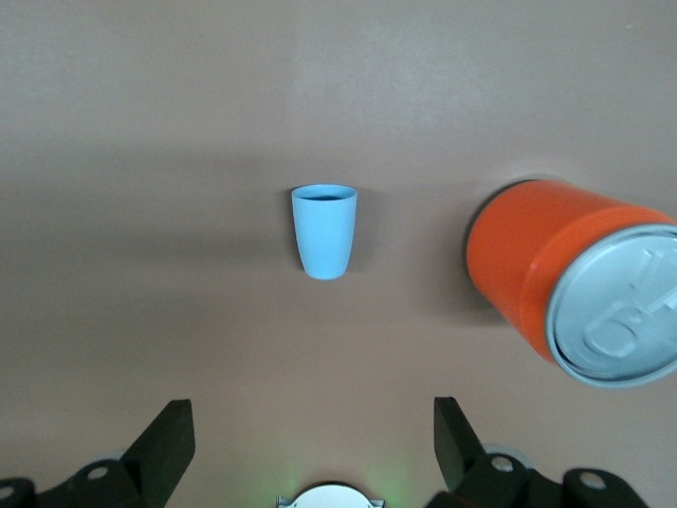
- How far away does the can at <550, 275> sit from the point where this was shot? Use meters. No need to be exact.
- Around 0.37m.
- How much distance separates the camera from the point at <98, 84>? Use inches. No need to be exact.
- About 19in.
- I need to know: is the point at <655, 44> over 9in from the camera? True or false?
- true
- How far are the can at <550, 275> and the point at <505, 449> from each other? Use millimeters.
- Around 442mm, point to point.
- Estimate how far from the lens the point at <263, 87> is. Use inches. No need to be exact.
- 19in from the camera.
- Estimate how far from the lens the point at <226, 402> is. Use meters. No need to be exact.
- Depth: 0.63m.
